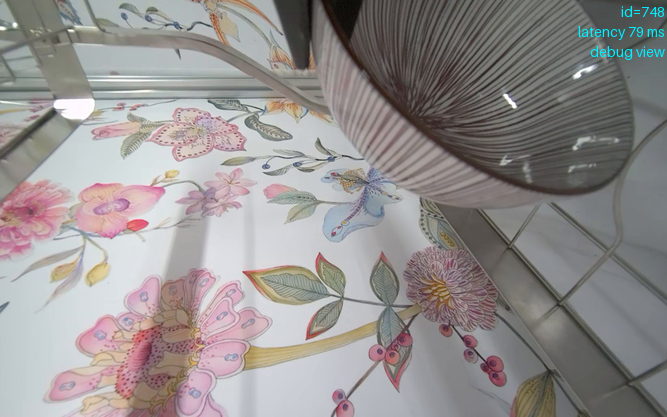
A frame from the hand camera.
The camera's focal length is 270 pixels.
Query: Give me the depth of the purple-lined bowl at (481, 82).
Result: 11.8 centimetres.
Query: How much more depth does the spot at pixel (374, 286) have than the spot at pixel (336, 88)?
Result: 19.2 centimetres.
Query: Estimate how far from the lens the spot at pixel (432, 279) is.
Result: 27.4 centimetres.
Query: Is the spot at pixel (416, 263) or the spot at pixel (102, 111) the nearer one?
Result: The spot at pixel (416, 263).
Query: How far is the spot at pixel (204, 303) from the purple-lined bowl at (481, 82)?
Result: 25.1 centimetres.
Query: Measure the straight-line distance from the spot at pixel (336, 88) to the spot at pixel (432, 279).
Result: 24.2 centimetres.
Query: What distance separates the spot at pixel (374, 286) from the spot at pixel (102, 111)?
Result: 54.6 centimetres.
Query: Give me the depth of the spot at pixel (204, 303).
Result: 23.9 centimetres.
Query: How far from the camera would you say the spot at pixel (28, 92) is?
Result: 46.0 centimetres.
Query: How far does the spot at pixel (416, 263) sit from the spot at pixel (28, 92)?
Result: 69.7 centimetres.
